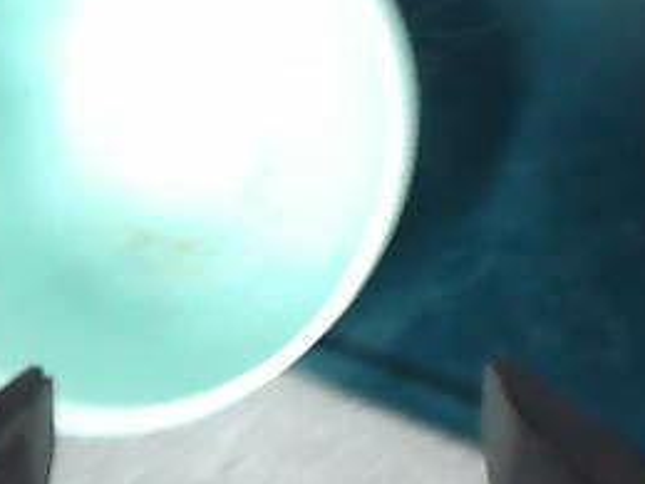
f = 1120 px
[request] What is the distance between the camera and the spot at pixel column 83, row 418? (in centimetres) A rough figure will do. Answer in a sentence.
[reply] The camera is separated from the spot at pixel column 83, row 418 by 23 centimetres.
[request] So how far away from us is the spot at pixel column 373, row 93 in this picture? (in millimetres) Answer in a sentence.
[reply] Looking through the camera, the spot at pixel column 373, row 93 is about 237 millimetres away.
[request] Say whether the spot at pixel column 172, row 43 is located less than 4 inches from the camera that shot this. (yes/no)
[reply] No.
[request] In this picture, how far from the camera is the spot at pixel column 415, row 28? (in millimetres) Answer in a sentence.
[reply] The spot at pixel column 415, row 28 appears at a camera distance of 279 millimetres.
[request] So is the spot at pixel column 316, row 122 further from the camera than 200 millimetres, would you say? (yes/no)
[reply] Yes.
